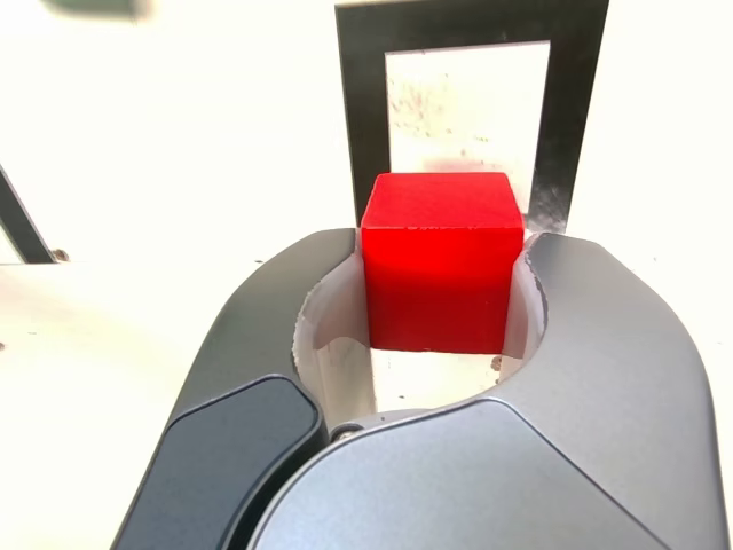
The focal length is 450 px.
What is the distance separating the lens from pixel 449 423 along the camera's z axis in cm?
6.0

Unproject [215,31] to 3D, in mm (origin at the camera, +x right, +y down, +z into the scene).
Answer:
(-57, -94, 171)

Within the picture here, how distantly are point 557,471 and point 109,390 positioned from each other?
32.3 centimetres

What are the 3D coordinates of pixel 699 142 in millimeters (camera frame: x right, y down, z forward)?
(135, -53, 178)

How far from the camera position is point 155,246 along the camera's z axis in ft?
0.762

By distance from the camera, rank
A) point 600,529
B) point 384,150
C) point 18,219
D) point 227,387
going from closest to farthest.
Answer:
point 600,529 < point 227,387 < point 384,150 < point 18,219

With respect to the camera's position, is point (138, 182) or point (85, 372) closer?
point (138, 182)

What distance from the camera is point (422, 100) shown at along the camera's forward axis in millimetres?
179

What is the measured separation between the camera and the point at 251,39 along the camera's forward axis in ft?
0.563

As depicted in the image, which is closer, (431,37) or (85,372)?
(431,37)

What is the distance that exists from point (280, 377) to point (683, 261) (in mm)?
214

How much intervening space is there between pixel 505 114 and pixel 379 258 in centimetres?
11.0

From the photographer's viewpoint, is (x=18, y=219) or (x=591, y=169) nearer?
(x=591, y=169)

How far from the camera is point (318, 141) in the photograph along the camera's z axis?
0.631ft

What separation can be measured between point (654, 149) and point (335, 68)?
13.4 centimetres

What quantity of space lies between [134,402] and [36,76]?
213mm

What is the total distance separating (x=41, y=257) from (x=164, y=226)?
3.11 inches

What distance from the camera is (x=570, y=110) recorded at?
17.7cm

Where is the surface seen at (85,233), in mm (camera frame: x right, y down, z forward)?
(-144, -22, 231)

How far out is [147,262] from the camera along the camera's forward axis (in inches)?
9.39

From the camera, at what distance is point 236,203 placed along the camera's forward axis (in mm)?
213

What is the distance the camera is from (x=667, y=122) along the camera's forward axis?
0.175 m

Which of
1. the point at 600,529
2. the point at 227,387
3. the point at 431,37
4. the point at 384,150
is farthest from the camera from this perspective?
the point at 384,150
